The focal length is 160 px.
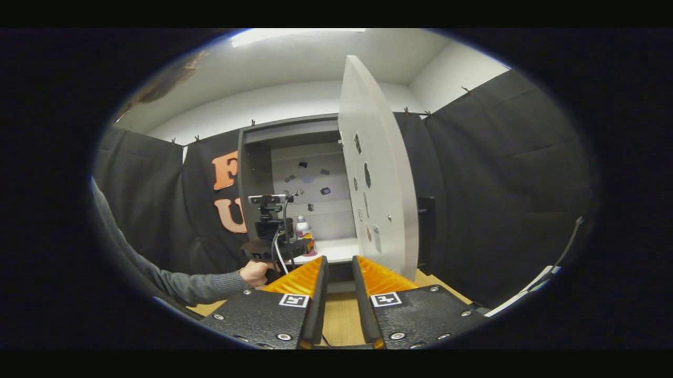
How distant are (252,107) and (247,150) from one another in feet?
3.038

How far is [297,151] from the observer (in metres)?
0.769

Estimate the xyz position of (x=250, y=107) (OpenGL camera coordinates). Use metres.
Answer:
(-0.747, 0.916, -0.947)

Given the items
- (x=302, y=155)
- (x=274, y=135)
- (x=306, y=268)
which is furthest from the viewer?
(x=302, y=155)

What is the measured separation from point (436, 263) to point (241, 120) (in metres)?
2.038

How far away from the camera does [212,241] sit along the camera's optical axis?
90.6cm

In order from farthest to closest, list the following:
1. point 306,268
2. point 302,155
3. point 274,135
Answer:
point 302,155
point 274,135
point 306,268

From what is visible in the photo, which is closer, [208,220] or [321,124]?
[321,124]

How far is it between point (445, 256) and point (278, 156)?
1.368 metres

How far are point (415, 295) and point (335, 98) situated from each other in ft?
4.555

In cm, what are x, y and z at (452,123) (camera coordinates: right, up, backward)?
(80.5, 61.8, -71.6)

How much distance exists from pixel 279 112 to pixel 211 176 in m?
0.776

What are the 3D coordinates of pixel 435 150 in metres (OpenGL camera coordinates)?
(0.713, 0.421, -0.918)

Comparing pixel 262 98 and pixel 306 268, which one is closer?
pixel 306 268

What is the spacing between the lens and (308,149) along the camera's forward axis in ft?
2.543

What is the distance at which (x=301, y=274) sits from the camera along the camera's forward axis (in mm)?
112

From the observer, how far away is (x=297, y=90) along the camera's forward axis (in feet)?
3.284

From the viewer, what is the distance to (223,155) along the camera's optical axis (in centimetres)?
90.1

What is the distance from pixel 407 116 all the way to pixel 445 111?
0.333m

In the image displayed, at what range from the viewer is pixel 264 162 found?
655mm

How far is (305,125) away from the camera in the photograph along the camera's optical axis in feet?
1.645

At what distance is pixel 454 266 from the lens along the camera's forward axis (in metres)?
0.837

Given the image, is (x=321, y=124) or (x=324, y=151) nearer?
(x=321, y=124)
